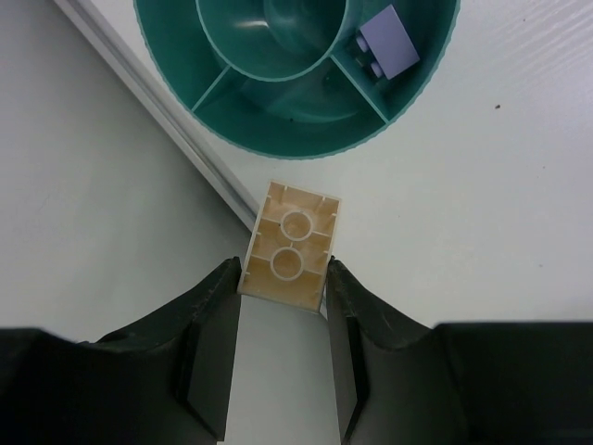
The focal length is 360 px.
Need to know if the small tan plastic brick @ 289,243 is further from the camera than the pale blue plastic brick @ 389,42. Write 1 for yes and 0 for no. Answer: 0
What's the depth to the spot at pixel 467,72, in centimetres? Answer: 24.0 cm.
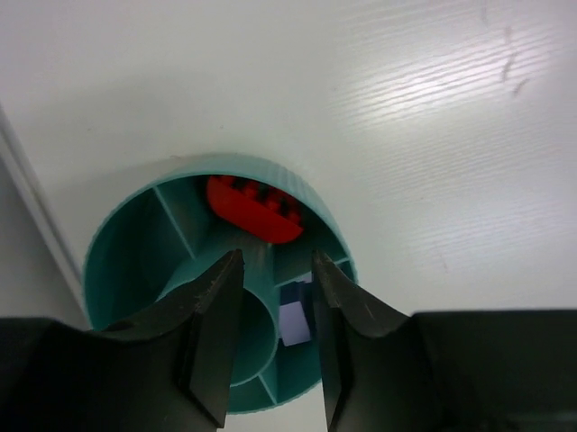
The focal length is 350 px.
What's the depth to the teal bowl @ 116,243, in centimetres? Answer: 20.9 cm.
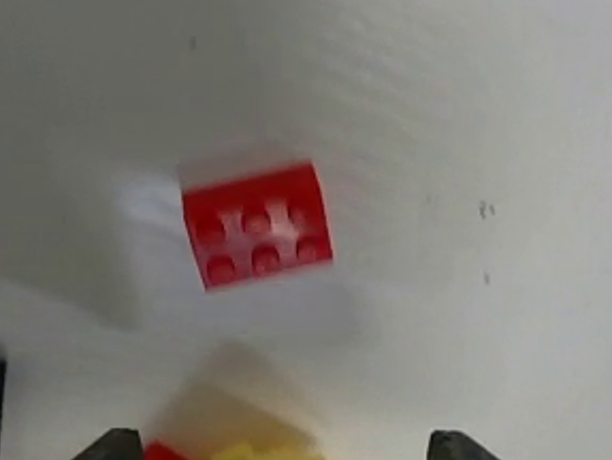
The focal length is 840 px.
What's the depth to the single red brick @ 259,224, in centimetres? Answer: 14.4 cm.
